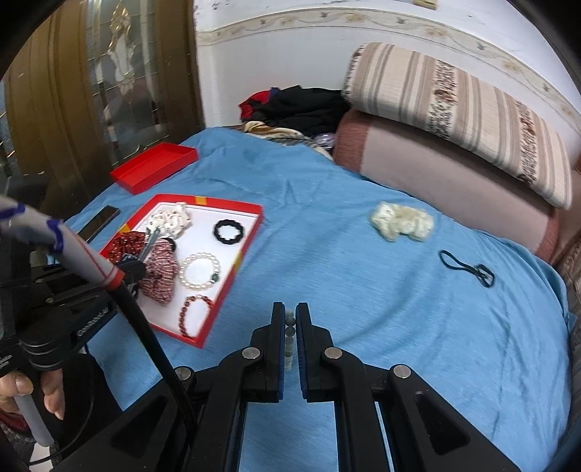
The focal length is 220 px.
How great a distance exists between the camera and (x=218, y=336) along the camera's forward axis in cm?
25.8

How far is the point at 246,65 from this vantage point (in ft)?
2.583

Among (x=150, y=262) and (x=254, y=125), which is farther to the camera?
(x=254, y=125)

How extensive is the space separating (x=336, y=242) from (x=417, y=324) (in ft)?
0.616

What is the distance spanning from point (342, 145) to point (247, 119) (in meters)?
0.404

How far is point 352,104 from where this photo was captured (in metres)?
0.478

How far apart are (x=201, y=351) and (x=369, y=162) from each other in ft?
1.901

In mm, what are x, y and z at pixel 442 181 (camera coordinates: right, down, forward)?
(400, -178, 454)

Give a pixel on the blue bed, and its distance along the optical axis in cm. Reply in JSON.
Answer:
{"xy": [418, 309], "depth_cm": 28.0}

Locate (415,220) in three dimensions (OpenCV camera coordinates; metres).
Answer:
(0.243, -0.057, 0.371)

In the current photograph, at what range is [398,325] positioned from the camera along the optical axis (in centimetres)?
26.5

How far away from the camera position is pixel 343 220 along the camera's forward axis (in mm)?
415

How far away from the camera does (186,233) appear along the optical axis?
0.374 meters

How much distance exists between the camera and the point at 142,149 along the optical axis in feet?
2.756

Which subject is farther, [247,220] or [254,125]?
[254,125]

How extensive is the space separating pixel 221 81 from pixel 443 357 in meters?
1.390

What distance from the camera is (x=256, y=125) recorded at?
27.02 inches

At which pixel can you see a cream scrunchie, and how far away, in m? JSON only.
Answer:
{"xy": [401, 222], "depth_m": 0.368}

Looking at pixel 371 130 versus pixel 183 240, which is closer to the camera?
pixel 183 240
